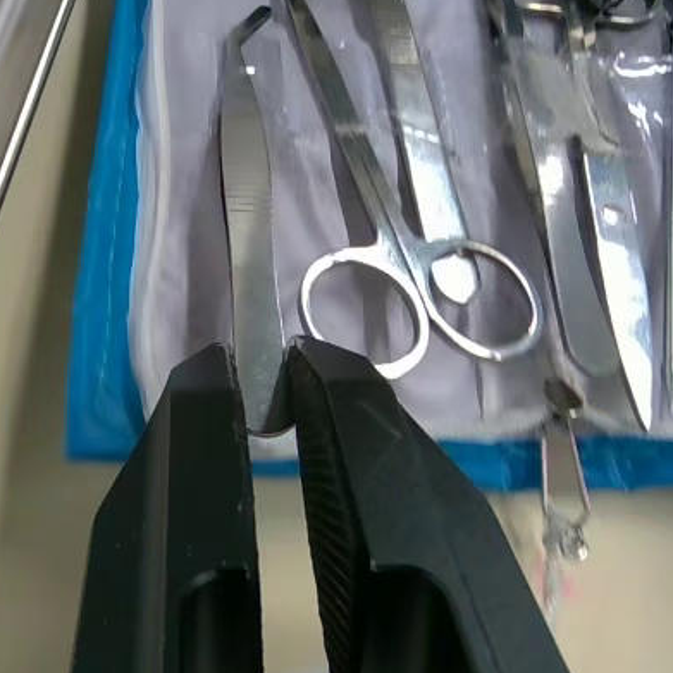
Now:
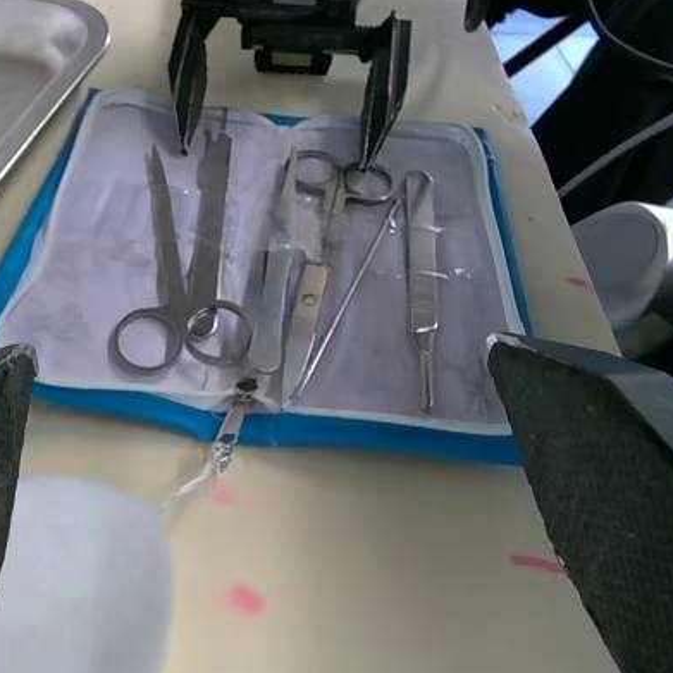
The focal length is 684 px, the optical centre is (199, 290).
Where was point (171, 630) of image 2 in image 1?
out of view
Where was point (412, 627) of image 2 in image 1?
out of view
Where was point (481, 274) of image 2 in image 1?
out of view
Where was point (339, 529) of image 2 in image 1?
out of view
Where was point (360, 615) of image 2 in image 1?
out of view
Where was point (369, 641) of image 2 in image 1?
out of view
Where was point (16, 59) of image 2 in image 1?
out of view
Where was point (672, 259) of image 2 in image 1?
out of view
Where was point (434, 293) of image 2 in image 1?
out of view
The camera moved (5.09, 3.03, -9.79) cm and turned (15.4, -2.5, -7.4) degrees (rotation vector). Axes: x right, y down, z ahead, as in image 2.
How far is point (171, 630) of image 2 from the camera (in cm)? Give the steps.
Match in image 1: out of view, so can't triangulate
Estimated depth ≈ 16.7 cm
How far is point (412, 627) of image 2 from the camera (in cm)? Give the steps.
Match in image 1: out of view, so can't triangulate
Estimated depth ≈ 16.8 cm
